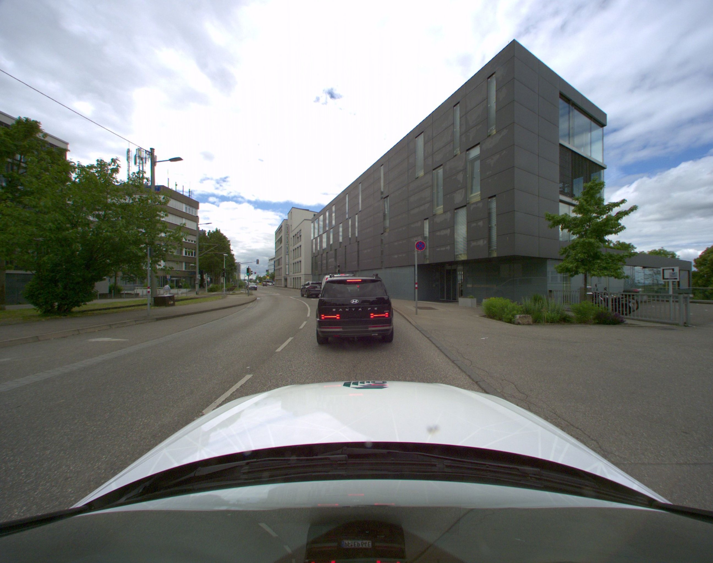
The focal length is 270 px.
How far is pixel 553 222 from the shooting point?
10748mm

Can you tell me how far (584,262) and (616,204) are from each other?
7.33 feet

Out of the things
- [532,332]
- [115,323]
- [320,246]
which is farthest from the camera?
[320,246]

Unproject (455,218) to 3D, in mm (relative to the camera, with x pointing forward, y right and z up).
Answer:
(16603, 5845, 3747)

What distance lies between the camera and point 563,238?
1564cm

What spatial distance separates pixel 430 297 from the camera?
70.0 ft

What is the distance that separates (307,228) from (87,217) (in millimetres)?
46558

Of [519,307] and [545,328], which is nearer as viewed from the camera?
[545,328]

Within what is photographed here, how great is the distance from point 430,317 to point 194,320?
1002cm

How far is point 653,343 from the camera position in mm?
6312

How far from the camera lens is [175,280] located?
5771cm

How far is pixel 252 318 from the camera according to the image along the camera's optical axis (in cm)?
1235

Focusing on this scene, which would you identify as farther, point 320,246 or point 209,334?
point 320,246

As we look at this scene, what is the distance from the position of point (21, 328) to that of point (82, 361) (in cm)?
520

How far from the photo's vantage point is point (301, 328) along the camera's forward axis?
899 cm

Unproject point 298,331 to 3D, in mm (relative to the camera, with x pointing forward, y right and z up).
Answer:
(8391, -1981, -1597)

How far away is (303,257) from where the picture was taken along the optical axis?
2223 inches

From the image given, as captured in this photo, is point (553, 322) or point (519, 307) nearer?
point (553, 322)

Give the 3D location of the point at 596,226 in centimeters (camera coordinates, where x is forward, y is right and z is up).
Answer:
(962, 847, 190)

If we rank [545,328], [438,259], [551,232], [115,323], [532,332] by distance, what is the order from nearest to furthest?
[532,332] < [545,328] < [115,323] < [551,232] < [438,259]

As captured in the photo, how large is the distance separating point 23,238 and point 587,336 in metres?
17.2

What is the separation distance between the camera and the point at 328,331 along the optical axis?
19.5ft

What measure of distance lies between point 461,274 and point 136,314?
20972 mm
